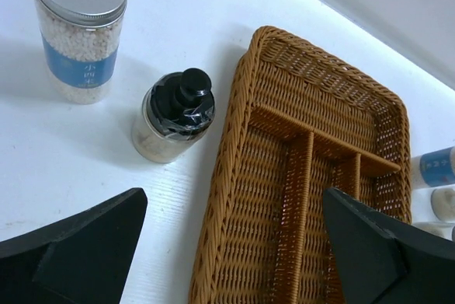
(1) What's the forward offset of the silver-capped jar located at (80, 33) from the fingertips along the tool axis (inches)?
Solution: approx. 4.9 inches
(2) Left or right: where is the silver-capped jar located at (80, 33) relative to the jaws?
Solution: left
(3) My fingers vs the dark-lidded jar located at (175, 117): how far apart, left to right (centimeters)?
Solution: left 5.2 centimeters
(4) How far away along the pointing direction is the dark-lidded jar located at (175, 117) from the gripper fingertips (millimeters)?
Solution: approx. 106 millimeters
